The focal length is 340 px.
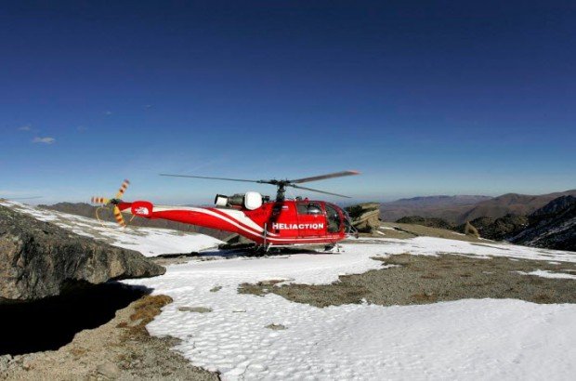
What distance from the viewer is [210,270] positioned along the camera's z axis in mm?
16328

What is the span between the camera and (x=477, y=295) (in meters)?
13.4

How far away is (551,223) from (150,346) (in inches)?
3517

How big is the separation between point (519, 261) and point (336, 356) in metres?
20.3

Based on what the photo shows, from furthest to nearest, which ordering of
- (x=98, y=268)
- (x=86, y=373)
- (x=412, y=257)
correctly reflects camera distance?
1. (x=412, y=257)
2. (x=98, y=268)
3. (x=86, y=373)

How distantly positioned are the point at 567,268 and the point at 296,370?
20569 millimetres

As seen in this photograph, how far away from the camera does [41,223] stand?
8109 mm

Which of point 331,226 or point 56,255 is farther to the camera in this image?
point 331,226

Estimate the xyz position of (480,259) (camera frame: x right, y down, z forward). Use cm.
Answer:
(1280, 460, 2261)

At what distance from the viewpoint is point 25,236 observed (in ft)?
21.7

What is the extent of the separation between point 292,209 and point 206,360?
51.0 feet

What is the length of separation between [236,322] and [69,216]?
6767cm

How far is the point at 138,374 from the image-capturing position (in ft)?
23.2

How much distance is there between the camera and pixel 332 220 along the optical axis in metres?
24.0

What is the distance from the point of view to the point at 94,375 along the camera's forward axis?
684 cm

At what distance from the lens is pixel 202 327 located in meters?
9.77

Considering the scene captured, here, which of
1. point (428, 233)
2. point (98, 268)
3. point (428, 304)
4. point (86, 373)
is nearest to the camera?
point (86, 373)

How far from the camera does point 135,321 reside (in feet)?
32.9

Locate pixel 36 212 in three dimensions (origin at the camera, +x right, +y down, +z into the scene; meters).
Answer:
(-46.32, 4.02, 62.75)

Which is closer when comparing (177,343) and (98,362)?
(98,362)

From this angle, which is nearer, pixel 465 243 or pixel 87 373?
pixel 87 373

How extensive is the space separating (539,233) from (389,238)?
5011 centimetres

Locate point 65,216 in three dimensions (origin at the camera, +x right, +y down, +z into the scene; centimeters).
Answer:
(-4281, 492, 6550)
